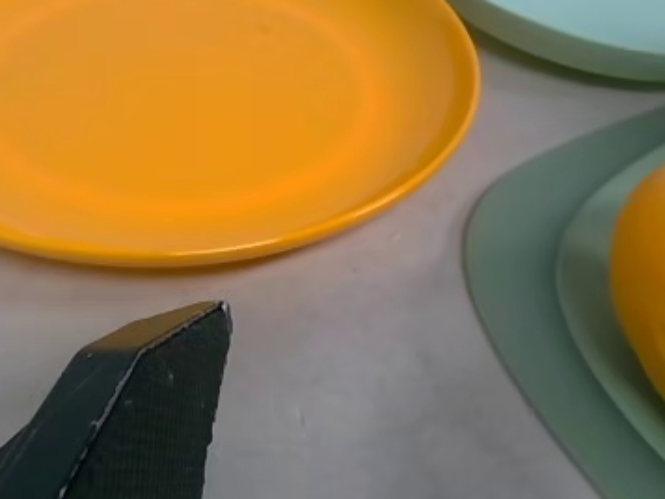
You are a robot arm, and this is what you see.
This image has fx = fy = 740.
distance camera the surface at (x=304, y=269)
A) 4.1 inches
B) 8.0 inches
B
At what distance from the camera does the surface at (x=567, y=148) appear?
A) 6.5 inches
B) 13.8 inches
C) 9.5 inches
C
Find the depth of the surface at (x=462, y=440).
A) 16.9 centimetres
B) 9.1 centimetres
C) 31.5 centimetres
A
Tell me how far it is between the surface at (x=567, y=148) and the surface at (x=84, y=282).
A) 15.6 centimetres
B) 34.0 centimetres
A
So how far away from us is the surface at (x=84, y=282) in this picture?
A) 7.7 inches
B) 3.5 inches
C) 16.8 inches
A
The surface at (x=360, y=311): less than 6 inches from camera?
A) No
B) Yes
A
